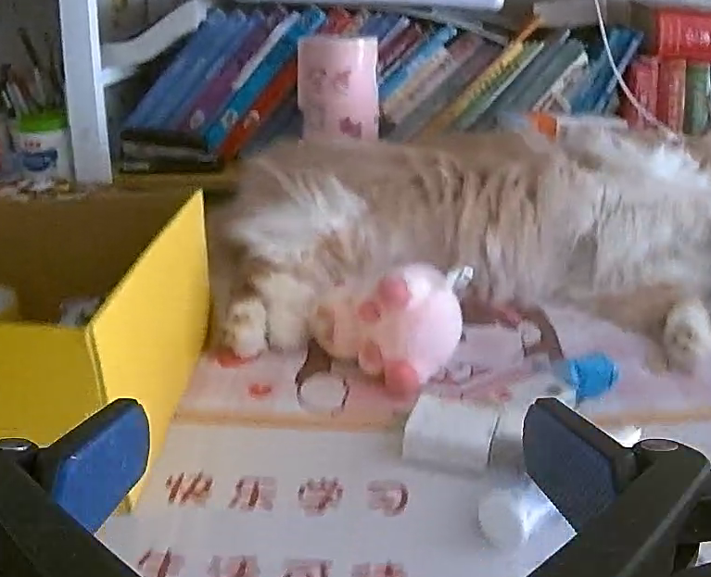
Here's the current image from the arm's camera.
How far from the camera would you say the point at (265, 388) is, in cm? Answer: Around 45.8 cm
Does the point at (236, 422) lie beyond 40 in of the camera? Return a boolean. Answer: False
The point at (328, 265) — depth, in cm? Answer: Around 55.0 cm
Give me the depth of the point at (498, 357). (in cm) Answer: Around 49.9 cm
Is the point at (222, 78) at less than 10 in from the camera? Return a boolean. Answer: False
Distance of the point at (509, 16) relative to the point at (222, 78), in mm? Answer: Around 343 mm
